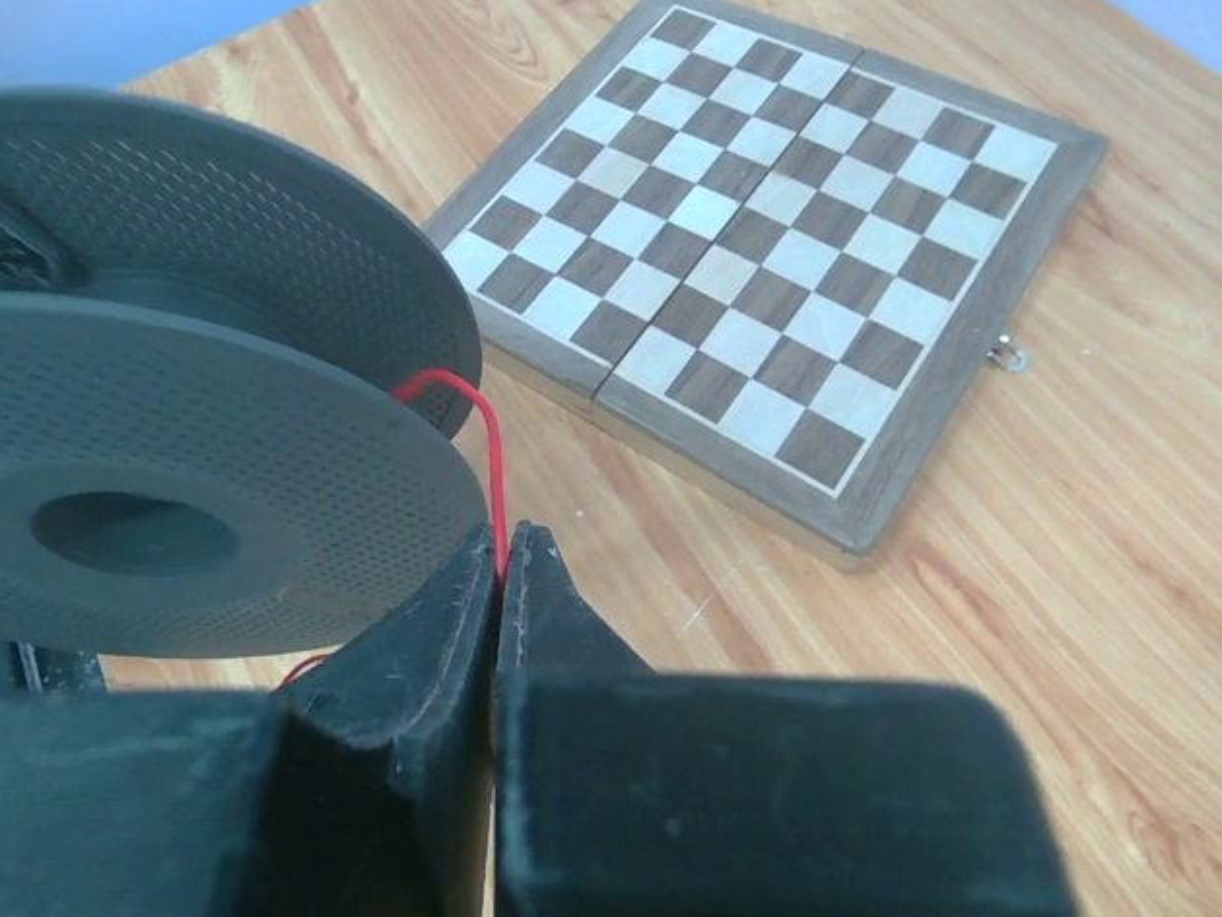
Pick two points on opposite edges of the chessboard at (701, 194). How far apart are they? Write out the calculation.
Actual size ~ 28.6 cm
Endpoints: (543, 102), (984, 359)
Size in the image = sqrt((984 - 543)**2 + (359 - 102)**2) = 510 px
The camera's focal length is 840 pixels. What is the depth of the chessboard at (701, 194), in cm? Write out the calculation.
Depth = focal length * actual size / size in the image = 840 * 28.6 / 510 = 47.1 cm
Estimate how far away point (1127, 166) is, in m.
0.465
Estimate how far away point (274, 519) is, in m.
0.213
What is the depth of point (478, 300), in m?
0.439
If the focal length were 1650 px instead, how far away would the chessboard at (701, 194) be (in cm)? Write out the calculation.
Depth = focal length * actual size / size in the image = 1650 * 28.6 / 510 = 92.5 cm
